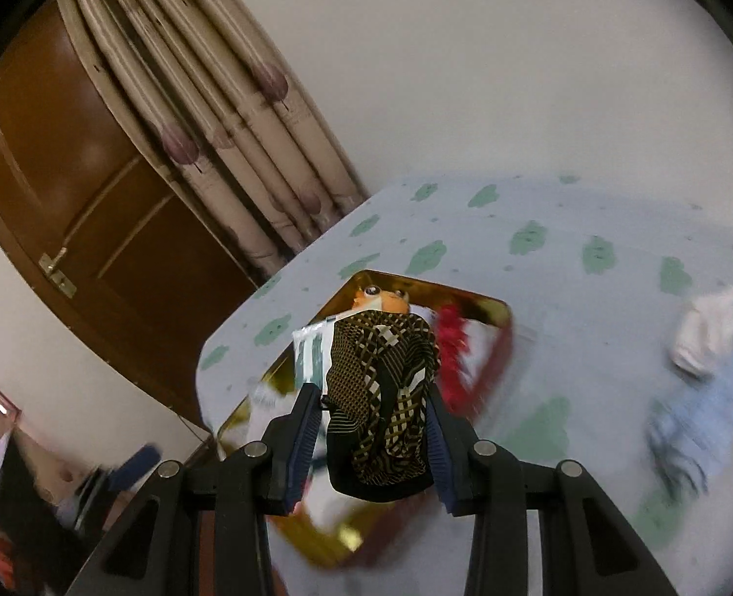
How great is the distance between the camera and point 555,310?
242 mm

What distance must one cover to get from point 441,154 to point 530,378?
1.606ft

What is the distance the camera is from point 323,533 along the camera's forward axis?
0.502ft

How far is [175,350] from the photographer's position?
2.864 ft

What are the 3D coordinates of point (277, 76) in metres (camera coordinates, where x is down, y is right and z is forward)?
(-0.586, -0.234, 0.608)

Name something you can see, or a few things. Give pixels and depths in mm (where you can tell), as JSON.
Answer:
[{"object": "brown patterned cloth", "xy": [381, 398], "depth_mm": 106}, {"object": "brown wooden door", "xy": [78, 178]}, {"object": "tin", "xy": [504, 325], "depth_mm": 202}, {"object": "white cloth", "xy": [704, 330]}]

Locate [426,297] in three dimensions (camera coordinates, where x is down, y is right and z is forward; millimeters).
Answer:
(-1, 55, 274)

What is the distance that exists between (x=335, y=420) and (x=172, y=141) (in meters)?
0.788

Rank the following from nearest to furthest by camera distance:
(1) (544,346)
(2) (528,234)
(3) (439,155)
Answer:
1. (1) (544,346)
2. (2) (528,234)
3. (3) (439,155)

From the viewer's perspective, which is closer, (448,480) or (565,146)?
(448,480)

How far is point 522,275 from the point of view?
0.289 metres

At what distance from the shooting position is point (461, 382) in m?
0.200

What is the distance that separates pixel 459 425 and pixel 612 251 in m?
0.304

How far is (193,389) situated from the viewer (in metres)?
0.946

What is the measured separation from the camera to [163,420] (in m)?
0.905

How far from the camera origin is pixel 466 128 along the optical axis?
17.76 inches

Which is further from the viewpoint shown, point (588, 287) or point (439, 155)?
point (439, 155)

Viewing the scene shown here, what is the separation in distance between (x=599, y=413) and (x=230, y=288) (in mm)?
991
